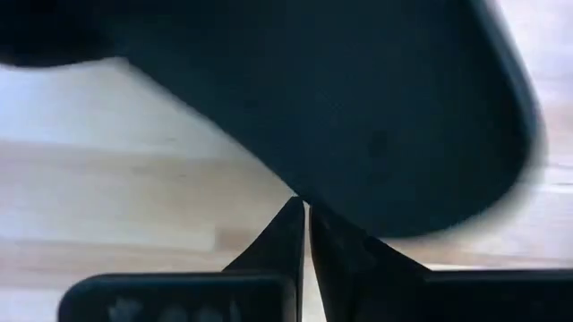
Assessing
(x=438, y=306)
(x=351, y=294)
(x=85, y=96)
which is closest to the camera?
(x=438, y=306)

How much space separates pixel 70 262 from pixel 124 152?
63 mm

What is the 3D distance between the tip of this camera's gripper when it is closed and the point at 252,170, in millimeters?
38

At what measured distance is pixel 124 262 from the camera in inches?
5.50

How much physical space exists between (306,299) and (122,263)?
9.5 centimetres

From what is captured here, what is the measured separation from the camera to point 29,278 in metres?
0.14

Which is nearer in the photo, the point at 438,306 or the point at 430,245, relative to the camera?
the point at 438,306

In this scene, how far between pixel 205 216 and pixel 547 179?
0.17 meters

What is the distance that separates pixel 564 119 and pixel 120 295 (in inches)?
7.39

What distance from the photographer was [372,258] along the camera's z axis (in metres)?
0.06

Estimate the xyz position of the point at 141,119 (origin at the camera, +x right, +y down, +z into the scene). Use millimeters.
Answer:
(-61, -18, 123)

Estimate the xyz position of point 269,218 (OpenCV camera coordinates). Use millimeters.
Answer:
(-8, 27, 140)

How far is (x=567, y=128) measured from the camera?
0.454 ft

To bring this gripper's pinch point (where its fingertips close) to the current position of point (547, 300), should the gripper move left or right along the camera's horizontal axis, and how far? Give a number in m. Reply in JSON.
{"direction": "right", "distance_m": 0.022}

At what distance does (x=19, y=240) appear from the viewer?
13.3cm

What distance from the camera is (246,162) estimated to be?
0.13 meters

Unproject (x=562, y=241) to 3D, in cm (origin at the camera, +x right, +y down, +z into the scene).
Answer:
(15.1, 4.3, 15.6)

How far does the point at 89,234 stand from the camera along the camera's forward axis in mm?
135

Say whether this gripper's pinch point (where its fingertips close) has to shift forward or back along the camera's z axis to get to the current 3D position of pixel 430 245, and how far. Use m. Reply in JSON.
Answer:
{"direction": "forward", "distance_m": 0.047}

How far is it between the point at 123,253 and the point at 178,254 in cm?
2.6

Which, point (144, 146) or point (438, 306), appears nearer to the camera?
point (438, 306)

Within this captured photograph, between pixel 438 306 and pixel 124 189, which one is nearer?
pixel 438 306

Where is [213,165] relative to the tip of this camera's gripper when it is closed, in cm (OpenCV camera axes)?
(-4.3, -1.7, 2.2)

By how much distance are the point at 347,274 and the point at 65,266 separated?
5.57 inches

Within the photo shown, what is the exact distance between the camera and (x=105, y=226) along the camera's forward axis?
0.13 m

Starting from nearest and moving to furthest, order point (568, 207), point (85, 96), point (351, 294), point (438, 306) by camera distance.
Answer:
1. point (438, 306)
2. point (351, 294)
3. point (85, 96)
4. point (568, 207)

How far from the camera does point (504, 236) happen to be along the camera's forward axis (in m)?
0.15
